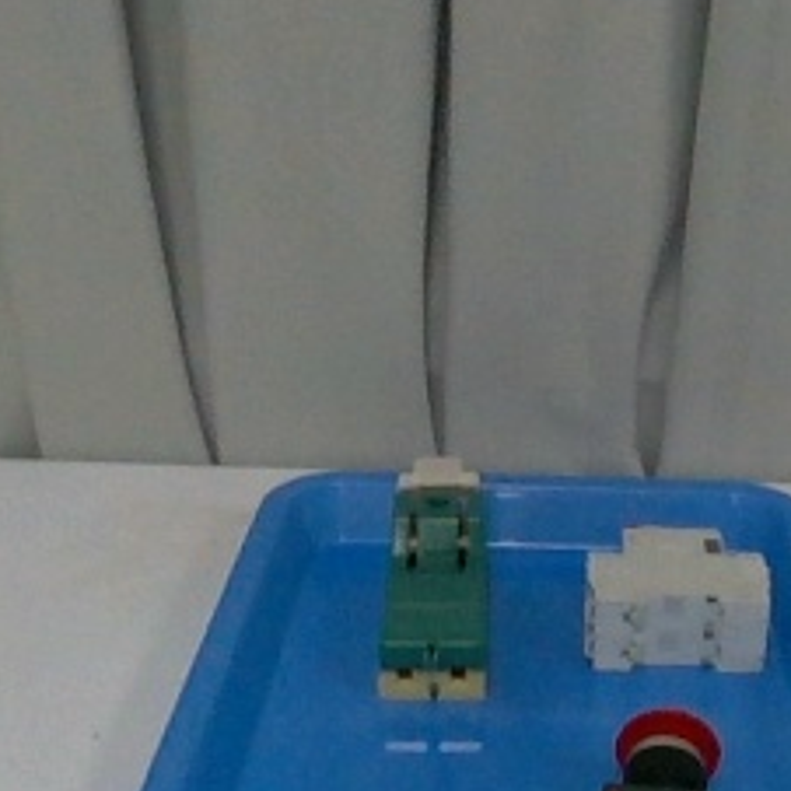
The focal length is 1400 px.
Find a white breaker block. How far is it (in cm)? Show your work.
Position in the image: (677, 600)
Edges: (589, 600), (768, 600)
Size in pixels = 768 - 589 = 179 px
Real size ≈ 7.3 cm
Distance from the camera = focal length · real size / size in pixels = 1400 · 7.3 / 179 = 57.1 cm
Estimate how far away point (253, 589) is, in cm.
58.5
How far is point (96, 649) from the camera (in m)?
0.607
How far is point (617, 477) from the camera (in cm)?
68.5
